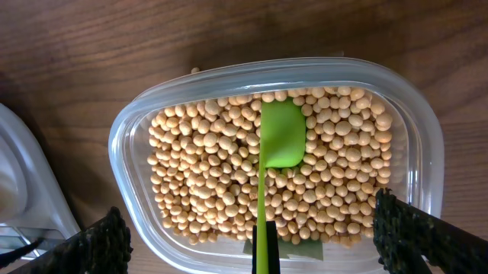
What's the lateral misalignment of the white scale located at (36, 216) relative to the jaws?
22.4 cm to the left
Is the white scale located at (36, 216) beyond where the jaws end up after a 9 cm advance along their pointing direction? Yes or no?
Yes
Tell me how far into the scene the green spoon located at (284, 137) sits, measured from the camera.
13.1 cm
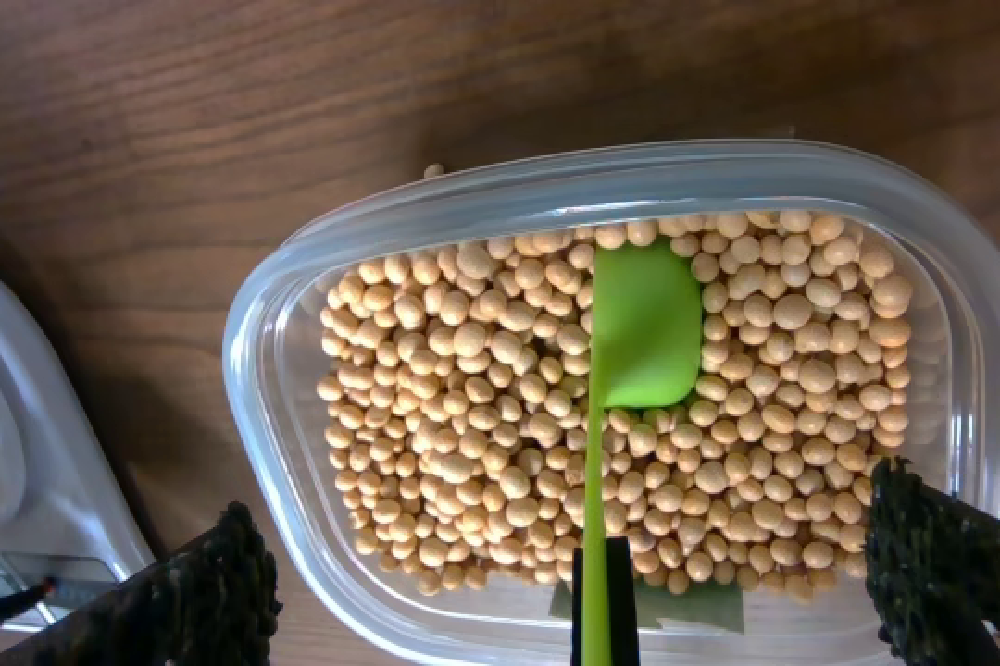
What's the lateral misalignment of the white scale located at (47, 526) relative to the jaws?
22.3 cm to the left
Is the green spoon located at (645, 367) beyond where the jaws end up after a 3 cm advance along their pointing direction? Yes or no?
Yes
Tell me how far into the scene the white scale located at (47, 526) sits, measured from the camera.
26.5 cm
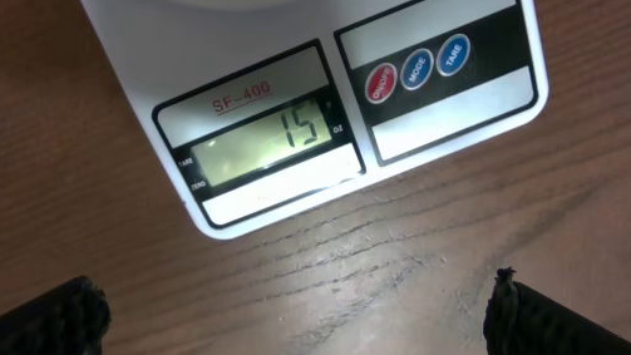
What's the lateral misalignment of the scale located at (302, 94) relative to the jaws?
0.2 cm to the right
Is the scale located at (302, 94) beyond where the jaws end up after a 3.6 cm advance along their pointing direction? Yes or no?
Yes
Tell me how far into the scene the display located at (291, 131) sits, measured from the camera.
15.7 cm
